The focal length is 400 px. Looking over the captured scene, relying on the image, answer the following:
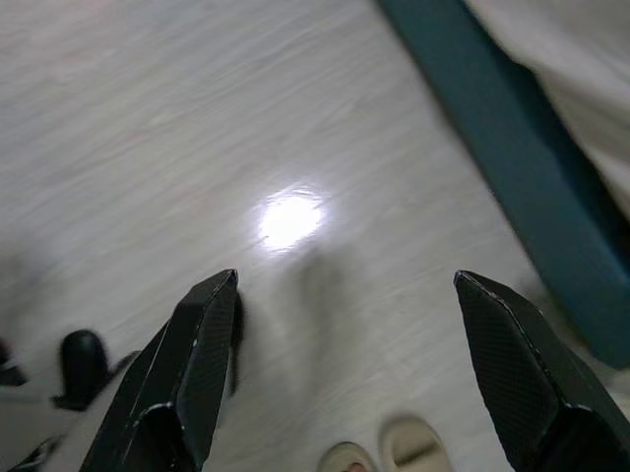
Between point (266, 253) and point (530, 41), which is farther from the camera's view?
point (266, 253)

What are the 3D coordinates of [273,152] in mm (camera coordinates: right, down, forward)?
(-70, -129, 666)

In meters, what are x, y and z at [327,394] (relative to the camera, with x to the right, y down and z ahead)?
(0.020, 0.270, 0.652)

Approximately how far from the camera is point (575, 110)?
37.7 cm

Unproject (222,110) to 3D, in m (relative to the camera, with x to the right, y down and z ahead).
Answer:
(-0.154, -0.201, 0.667)

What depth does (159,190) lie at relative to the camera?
2.146 feet

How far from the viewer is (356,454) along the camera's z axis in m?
0.640

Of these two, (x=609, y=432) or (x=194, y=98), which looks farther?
(x=194, y=98)

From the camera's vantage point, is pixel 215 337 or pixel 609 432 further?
pixel 215 337

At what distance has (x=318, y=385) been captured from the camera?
0.652 meters

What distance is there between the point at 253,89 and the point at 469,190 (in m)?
0.408

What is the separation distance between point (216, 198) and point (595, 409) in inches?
24.98

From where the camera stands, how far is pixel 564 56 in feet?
1.144

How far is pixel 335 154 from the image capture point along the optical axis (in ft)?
2.204

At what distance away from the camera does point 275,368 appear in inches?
25.46

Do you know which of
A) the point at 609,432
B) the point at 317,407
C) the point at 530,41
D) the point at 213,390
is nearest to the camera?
the point at 609,432

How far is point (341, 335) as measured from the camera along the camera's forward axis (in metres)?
0.658

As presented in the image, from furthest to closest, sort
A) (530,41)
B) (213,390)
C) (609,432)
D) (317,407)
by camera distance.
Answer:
(317,407), (530,41), (213,390), (609,432)

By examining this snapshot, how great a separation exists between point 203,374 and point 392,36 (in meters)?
0.727

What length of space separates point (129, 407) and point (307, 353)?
612mm

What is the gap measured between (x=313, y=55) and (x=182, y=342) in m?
0.682

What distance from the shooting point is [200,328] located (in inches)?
3.18

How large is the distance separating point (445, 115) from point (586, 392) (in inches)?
27.31
